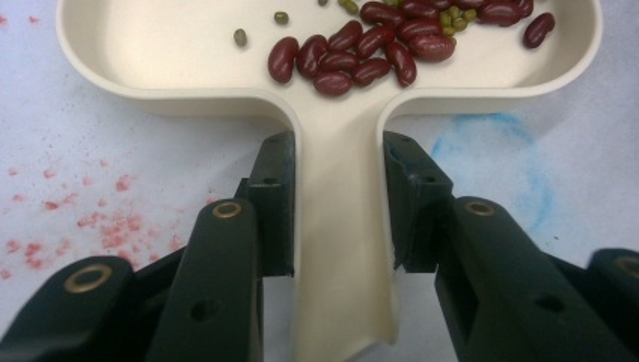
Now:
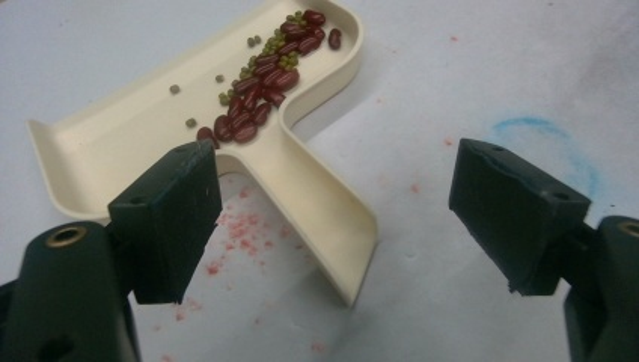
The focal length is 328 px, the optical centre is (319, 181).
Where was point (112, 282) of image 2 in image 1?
on the gripper
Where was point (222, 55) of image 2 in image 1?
out of view
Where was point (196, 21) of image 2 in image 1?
out of view
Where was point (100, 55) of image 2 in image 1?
out of view
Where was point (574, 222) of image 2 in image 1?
on the gripper
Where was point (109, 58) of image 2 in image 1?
out of view
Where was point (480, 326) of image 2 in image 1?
out of view
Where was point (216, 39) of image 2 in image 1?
out of view
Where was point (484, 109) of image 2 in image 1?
hidden
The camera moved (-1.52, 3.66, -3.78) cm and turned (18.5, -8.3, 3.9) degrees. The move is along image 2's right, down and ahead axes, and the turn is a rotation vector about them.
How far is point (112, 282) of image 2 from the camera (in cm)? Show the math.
Same point in image 1: it moves with the camera, so can't triangulate
Estimated depth ≈ 5.5 cm
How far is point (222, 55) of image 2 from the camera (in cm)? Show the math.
Same point in image 1: out of view, so can't triangulate
Estimated depth ≈ 20.8 cm
